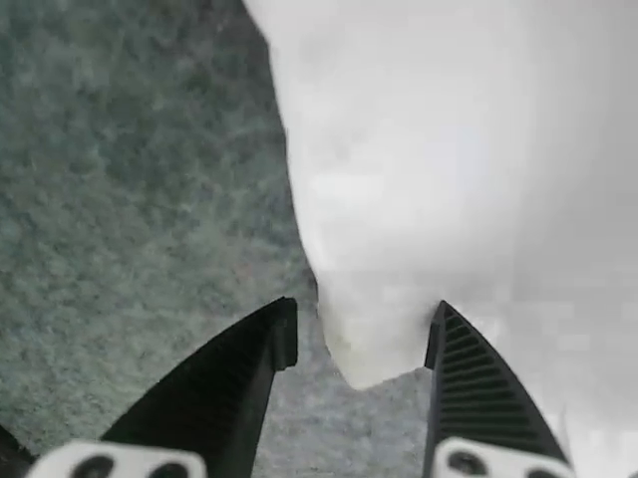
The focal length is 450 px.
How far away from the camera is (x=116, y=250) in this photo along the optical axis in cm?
12.9

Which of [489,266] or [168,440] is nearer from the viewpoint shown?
[168,440]

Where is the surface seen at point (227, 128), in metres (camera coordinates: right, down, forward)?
(-0.024, -0.026, 0.106)

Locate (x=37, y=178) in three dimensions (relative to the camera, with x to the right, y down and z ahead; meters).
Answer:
(-0.076, -0.016, 0.118)

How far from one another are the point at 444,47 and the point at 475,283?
6.1 centimetres

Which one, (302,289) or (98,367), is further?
(98,367)

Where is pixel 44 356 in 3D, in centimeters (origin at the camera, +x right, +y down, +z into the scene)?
(-10.0, 4.1, 15.9)

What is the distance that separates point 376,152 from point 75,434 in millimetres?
175

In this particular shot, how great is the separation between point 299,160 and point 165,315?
0.231 ft

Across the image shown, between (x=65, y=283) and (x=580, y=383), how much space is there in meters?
0.16

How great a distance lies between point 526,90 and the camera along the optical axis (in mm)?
96

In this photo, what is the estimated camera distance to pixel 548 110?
0.321 feet

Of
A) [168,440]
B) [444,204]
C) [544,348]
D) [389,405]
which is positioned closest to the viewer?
[168,440]

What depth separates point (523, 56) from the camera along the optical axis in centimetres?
9.2

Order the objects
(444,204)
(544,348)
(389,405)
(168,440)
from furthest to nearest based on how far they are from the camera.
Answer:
(389,405), (544,348), (444,204), (168,440)

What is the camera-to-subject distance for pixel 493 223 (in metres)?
0.11

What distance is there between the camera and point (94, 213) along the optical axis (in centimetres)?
12.3

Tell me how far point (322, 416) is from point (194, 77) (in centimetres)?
12.2

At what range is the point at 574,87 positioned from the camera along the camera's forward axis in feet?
0.31

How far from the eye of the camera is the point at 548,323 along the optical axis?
13.0 cm

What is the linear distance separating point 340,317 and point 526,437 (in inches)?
2.40

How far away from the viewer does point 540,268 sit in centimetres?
12.0

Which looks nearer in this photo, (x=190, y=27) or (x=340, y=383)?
(x=190, y=27)
